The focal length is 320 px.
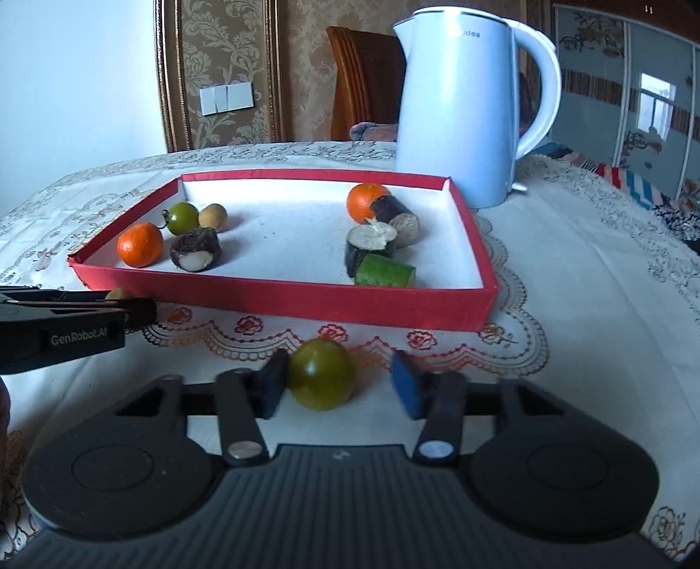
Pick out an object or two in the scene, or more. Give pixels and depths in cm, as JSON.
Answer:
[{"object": "green round fruit", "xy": [322, 374], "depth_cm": 12.3}]

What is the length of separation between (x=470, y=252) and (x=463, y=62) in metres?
0.219

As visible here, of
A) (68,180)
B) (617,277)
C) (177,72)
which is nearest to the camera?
(617,277)

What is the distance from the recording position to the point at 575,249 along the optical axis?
0.270 meters

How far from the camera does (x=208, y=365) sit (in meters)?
0.172

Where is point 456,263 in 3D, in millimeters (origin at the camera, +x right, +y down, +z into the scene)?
(92, -10, 248)

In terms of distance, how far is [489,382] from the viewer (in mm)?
157

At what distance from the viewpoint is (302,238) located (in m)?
0.283

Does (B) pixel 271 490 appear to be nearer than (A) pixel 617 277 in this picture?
Yes

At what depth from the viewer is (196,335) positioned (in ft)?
0.628

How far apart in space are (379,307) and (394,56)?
1.382 meters

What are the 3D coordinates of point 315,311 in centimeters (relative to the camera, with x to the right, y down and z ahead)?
(-1.5, 2.1, 19.5)

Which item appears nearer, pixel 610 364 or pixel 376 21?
pixel 610 364

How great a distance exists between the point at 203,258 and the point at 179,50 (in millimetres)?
905

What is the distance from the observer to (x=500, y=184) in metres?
0.348

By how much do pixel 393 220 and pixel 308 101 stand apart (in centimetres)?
109.6

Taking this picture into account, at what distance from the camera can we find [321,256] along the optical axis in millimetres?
259

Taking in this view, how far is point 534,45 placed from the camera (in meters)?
0.259
